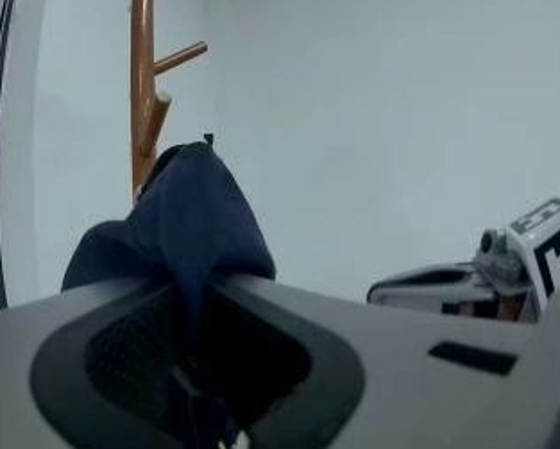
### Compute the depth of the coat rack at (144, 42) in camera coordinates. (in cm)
24

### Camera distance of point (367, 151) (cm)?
117

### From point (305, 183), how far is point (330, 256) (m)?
0.35

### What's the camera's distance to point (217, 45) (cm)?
109

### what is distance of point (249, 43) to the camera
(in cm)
110

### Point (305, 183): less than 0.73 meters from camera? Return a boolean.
False

